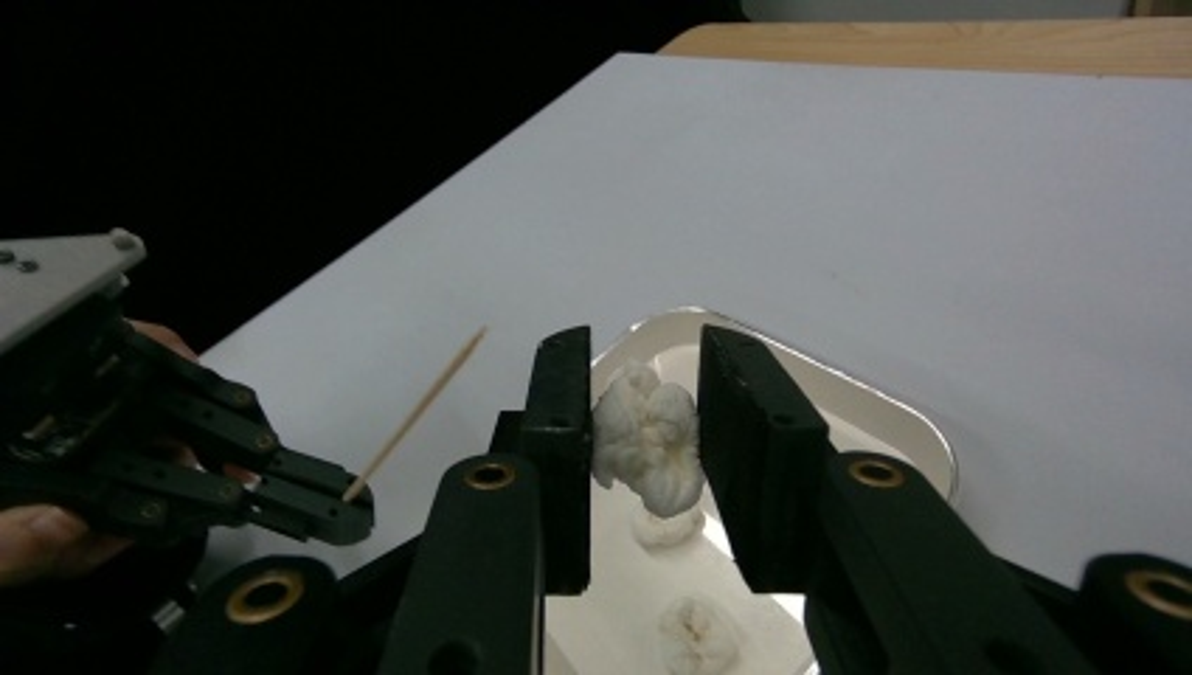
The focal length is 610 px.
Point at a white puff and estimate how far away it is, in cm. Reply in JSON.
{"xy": [698, 637], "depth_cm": 18.6}
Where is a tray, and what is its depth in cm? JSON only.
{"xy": [603, 625], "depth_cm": 20.8}
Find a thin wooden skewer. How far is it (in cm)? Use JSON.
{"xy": [350, 493], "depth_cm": 22.3}
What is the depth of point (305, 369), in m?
0.415
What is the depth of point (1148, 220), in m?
0.237
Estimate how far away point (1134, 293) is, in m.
0.218
